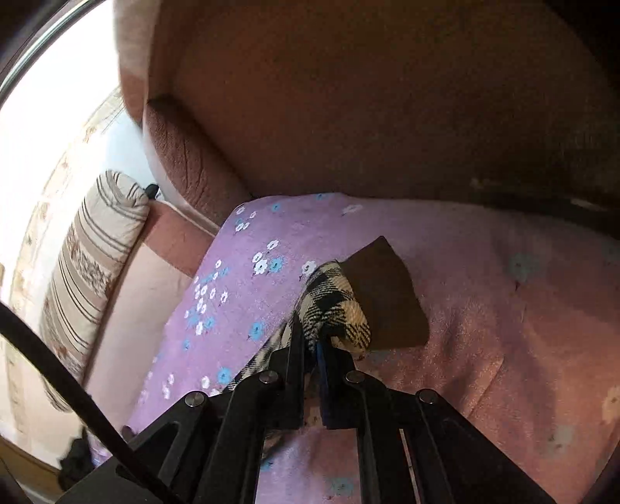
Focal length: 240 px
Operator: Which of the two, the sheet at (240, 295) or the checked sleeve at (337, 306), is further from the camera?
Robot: the sheet
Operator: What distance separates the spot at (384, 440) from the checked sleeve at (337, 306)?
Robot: about 7.5 cm
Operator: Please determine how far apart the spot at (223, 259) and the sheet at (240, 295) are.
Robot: about 11.0 cm
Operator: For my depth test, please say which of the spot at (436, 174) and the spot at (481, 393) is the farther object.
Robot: the spot at (436, 174)
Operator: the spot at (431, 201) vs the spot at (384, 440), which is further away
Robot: the spot at (431, 201)
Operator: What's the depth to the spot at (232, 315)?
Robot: about 26.0 cm
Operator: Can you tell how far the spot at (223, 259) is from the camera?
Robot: about 35.6 cm
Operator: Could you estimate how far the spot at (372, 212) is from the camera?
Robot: about 20.5 cm
